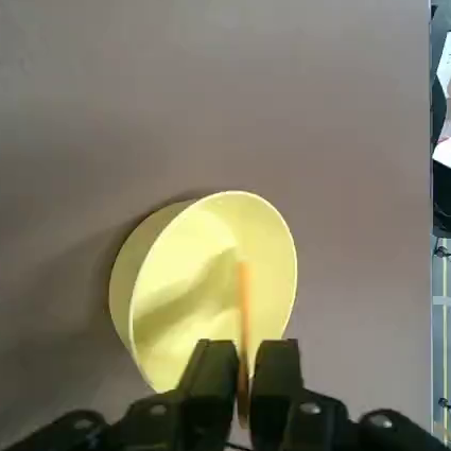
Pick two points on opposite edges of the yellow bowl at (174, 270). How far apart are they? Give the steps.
True span ≈ 11.4 cm
Opposite edges: (111, 313), (296, 263)
Span in pixels = √((296 - 111)² + (313 - 263)²) = 192 px
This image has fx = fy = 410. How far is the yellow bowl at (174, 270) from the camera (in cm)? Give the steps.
Distance = focal length · true span / span in pixels = 410 · 11.4 / 192 = 24.3 cm
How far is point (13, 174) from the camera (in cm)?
18.1
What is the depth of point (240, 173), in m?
0.282
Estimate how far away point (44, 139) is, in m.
0.188
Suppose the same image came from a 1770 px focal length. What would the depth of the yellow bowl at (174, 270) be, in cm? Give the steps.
Distance = focal length · true span / span in pixels = 1770 · 11.4 / 192 = 105.1 cm
